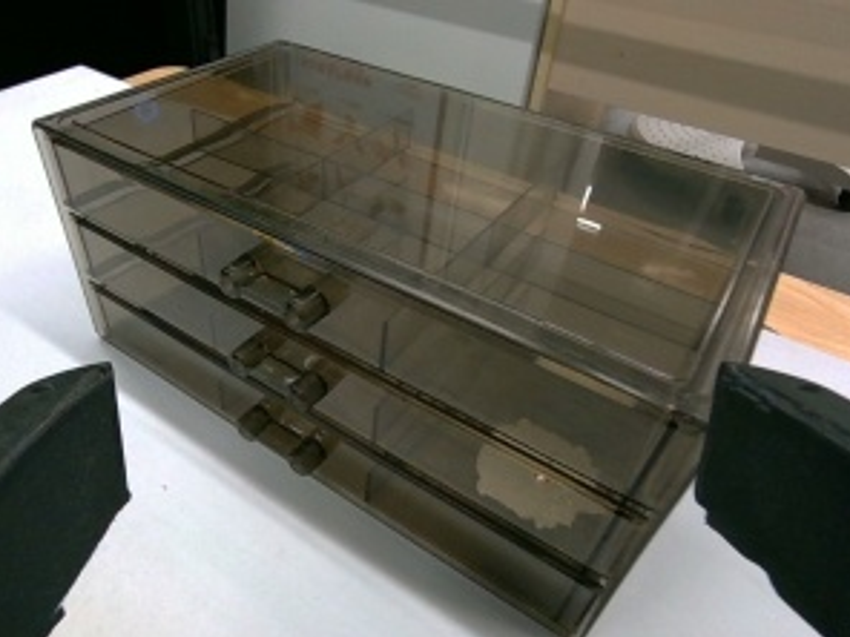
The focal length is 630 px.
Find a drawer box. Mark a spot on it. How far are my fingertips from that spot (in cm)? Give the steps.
Where the fingertips would meet: pixel (404, 380), depth ≈ 11.2 cm
Drawer box: pixel (394, 302), depth ≈ 16.1 cm
Ahead = object depth − fingertip depth = 16.1 − 11.2 = 4.9 cm
Right of the fingertips ≈ 0.1 cm
Down from the fingertips ≈ -1.7 cm
Distance = √(ahead² + right² + down²) = √(4.9² + 0.1² + (-1.7)²) = 5.2 cm
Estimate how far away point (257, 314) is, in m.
0.20
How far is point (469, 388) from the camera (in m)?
0.16
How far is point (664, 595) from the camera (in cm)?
20.7
